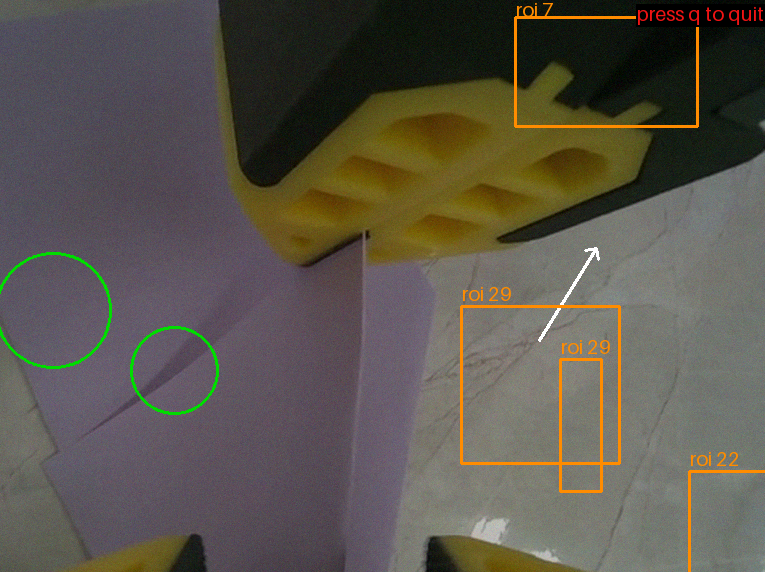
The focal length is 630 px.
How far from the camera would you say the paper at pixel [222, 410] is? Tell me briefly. Close to 13.3cm.
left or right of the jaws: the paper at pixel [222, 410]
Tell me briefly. Left, no doubt.
